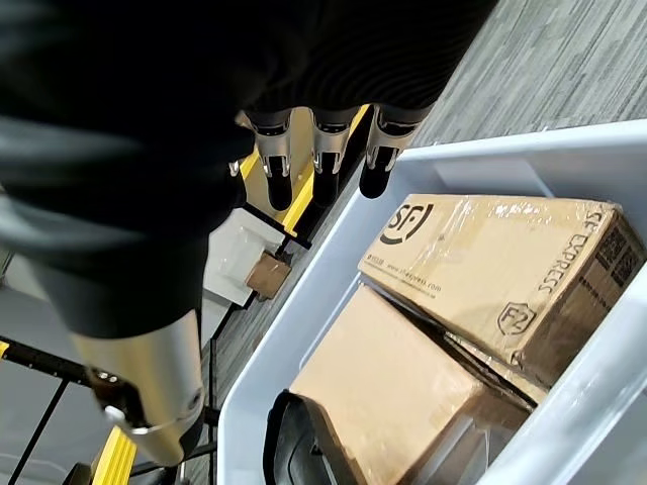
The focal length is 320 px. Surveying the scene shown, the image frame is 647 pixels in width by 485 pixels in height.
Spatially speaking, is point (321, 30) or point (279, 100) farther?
point (279, 100)

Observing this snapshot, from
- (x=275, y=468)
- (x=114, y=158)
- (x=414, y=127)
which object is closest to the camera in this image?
(x=114, y=158)

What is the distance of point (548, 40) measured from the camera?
2.996 feet

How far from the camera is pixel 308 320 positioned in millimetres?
482

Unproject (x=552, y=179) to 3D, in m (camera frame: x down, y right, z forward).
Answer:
(-0.059, 0.182, 0.237)

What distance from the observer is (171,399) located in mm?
70

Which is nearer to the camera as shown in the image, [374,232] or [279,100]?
[279,100]

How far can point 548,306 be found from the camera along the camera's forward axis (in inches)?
8.14

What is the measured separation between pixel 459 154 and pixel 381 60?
265mm

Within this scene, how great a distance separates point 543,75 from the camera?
0.873 metres

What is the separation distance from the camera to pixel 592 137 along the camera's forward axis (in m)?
0.191

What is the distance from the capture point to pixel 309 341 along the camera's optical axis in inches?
19.23

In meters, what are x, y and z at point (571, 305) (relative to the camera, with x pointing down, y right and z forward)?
(0.031, 0.172, 0.207)

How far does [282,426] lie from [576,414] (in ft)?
1.146

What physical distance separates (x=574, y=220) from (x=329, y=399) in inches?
12.11

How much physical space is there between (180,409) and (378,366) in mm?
312

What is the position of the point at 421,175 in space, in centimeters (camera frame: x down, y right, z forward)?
(-10.2, 13.7, 38.8)

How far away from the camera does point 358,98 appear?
8.6cm

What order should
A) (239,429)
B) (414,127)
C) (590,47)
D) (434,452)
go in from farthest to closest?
(590,47) > (239,429) > (434,452) > (414,127)

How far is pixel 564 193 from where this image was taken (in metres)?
0.239

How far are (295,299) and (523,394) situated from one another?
0.299m

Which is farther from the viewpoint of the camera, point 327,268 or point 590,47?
point 590,47

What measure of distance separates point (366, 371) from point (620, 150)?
0.290 meters
